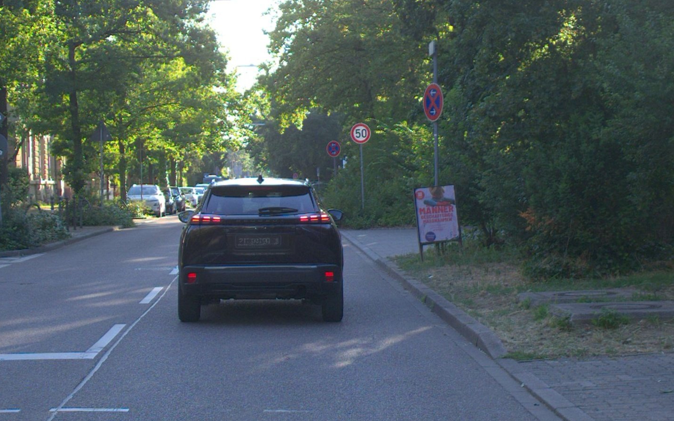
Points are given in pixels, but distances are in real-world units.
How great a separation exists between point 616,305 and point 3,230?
21.7 metres

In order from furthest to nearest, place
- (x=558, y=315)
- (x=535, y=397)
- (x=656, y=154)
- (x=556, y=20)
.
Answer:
1. (x=556, y=20)
2. (x=656, y=154)
3. (x=558, y=315)
4. (x=535, y=397)

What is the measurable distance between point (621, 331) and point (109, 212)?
41417 mm

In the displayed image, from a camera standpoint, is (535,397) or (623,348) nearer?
(535,397)

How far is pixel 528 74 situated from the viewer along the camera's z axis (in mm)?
24999

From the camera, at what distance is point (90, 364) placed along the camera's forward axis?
13.5 meters

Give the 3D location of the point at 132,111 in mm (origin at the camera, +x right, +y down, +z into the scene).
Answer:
(-7819, -3748, 61402)

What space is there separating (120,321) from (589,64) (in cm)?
724

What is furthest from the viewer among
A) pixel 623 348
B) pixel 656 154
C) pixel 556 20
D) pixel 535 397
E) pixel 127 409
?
pixel 556 20

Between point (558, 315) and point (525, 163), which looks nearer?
point (558, 315)

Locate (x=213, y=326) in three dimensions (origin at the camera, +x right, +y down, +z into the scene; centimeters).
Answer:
(-131, 122, 1706)

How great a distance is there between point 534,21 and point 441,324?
494 cm

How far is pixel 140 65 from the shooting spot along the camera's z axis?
5721cm

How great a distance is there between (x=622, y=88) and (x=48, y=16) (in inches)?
824

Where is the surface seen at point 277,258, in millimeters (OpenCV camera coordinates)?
(-606, 478, 16274)

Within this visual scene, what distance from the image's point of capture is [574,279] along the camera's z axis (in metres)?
19.9

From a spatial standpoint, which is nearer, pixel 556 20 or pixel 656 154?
pixel 656 154

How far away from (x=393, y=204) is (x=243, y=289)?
3077cm

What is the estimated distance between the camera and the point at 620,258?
1990 centimetres

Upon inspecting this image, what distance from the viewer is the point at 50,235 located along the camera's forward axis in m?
36.0

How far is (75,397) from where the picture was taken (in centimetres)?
1148

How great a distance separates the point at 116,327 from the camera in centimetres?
1709

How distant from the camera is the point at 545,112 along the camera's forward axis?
20.5 m
